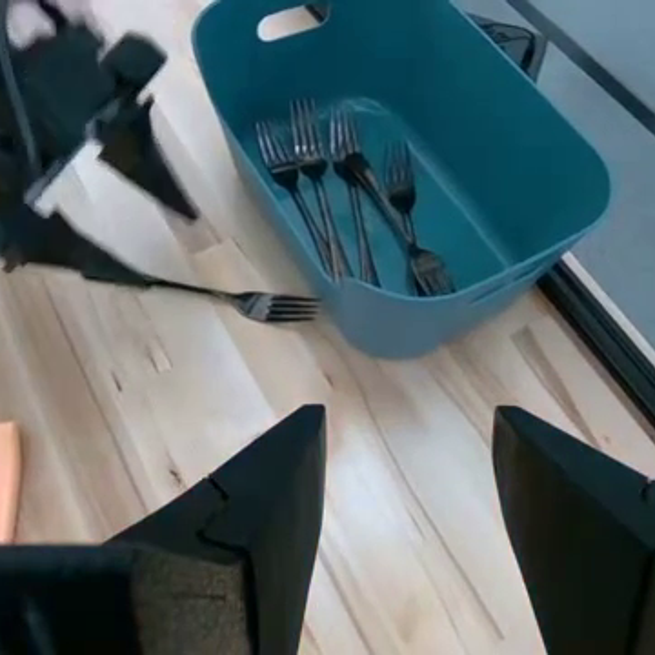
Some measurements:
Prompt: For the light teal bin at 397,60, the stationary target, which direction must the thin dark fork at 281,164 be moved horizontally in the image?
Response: right

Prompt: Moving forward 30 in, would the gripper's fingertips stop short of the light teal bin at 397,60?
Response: nope

